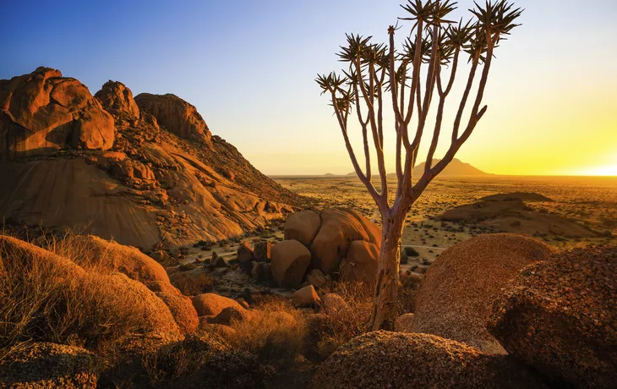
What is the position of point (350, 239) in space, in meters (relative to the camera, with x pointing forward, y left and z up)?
(15.09, -2.04, -2.21)

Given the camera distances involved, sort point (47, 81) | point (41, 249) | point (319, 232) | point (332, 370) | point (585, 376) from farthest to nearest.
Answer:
point (47, 81) > point (319, 232) > point (41, 249) > point (332, 370) > point (585, 376)

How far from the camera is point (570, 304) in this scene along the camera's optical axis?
6.81 ft

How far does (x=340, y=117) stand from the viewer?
8.43 meters

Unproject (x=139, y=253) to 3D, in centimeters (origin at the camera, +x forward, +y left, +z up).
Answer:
(903, 495, -172)

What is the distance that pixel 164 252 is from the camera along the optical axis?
1734 centimetres

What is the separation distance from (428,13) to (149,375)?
24.4ft

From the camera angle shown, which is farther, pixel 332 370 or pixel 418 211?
pixel 418 211

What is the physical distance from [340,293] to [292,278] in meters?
2.56

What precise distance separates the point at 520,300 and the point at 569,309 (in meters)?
0.32

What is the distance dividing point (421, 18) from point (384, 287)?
216 inches

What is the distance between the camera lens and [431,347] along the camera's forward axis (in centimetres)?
273

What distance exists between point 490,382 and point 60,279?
5.25 meters

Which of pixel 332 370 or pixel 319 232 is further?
pixel 319 232

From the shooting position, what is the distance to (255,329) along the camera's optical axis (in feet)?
21.3

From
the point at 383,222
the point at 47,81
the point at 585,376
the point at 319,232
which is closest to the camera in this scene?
the point at 585,376

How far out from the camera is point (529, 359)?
2326 millimetres

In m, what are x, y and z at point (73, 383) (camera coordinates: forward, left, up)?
(3.16, 2.41, -1.93)

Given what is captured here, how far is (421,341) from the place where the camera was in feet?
9.35

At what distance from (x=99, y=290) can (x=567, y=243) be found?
92.1 feet

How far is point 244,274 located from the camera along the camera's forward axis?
14867 mm

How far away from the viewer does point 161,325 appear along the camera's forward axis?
4.95m
